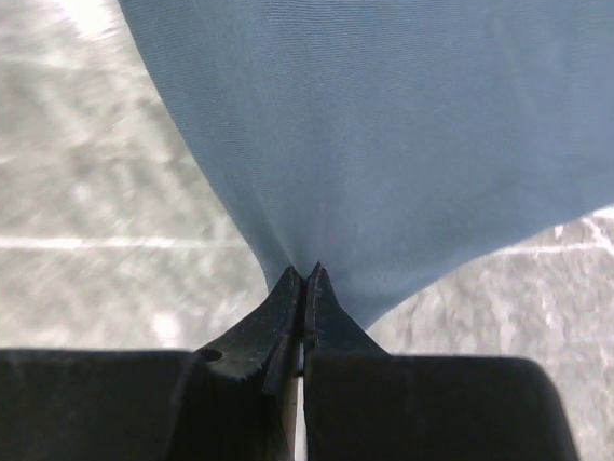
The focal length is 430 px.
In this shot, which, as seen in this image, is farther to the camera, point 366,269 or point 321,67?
point 366,269

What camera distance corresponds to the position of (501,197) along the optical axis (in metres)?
0.210

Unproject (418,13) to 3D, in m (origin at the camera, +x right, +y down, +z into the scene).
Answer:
(0.045, -0.087, 0.167)

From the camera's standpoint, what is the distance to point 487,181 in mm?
205

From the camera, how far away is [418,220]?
0.208 meters

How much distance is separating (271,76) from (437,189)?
0.312ft

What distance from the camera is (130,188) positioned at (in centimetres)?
18.8

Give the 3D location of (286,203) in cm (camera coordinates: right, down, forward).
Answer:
(-0.9, -1.2, 18.6)

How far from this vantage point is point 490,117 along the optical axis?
0.191 m

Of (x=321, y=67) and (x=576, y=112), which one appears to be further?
(x=576, y=112)

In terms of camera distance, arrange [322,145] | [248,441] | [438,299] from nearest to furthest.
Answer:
[248,441] < [322,145] < [438,299]

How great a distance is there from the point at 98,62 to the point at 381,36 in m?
0.113

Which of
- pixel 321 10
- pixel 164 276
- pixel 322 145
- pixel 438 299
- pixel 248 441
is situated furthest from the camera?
pixel 438 299

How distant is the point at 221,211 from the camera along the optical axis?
0.647ft

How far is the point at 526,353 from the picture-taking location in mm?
255

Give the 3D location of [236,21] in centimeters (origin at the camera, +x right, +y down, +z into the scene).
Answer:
(-2.6, -7.8, 15.6)

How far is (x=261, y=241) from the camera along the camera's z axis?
19.5 cm

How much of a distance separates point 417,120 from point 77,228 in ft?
0.525

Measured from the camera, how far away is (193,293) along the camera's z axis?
212 mm

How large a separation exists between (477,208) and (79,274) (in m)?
0.195

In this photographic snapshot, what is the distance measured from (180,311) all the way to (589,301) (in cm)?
23.3

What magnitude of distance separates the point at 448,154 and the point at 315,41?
81mm

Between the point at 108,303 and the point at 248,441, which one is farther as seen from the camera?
the point at 108,303
